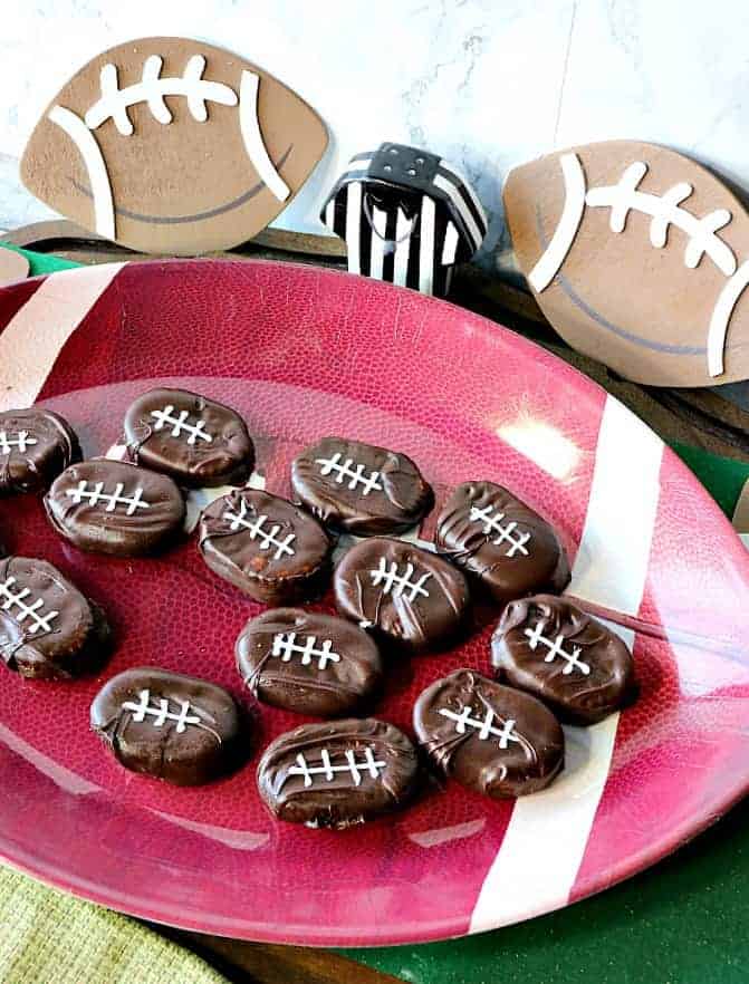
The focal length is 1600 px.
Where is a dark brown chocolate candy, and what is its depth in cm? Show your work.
Pixel: (337, 772)
Edge pixels: (258, 783), (418, 762)
Size in pixels = √((418 − 258)² + (783 − 762)²) = 161 px
Real size ≈ 4.7 cm
Depth = focal length × real size / size in pixels = 1600 × 4.7 / 161 = 46.7 cm
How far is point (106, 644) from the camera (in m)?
0.509
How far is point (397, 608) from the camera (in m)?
0.502
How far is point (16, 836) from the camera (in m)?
0.465
